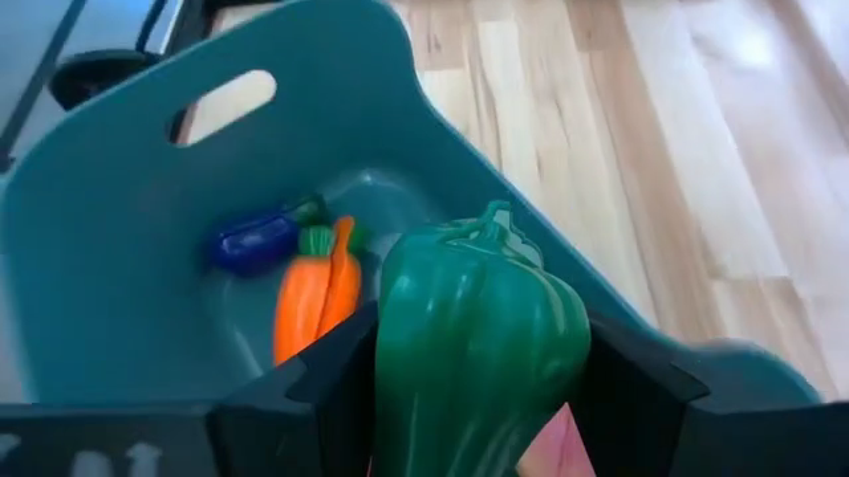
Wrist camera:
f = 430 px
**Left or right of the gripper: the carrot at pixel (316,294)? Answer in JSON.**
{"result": "left"}

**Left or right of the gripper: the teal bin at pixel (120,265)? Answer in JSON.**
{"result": "left"}

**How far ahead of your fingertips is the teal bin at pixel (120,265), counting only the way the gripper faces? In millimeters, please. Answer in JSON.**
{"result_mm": 90}

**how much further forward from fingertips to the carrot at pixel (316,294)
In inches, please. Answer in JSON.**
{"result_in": 4.3}

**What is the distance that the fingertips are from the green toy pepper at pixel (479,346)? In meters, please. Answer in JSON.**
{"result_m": 0.038}

